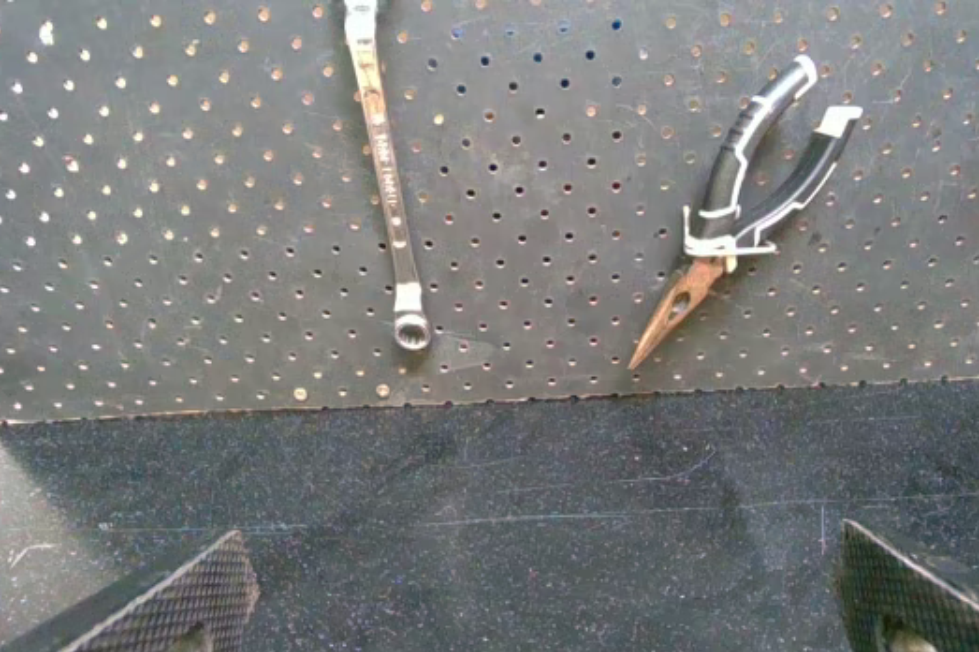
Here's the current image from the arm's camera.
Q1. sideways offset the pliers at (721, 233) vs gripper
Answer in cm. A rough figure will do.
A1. 8 cm to the right.

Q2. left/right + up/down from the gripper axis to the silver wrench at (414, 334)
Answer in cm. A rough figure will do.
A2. 8 cm to the left, 8 cm down.

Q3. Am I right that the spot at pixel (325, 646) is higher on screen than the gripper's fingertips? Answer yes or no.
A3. No.

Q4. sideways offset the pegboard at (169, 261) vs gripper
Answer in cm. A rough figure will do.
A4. 22 cm to the left.

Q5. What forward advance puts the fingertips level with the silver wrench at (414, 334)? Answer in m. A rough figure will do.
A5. 0.24 m.

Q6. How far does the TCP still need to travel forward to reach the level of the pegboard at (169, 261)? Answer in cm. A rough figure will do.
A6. 24 cm.

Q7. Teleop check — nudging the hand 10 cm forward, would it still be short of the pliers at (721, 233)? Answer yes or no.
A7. Yes.

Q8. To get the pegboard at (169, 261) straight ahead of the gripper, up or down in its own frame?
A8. Down.

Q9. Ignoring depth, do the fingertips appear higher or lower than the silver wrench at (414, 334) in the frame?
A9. Lower.

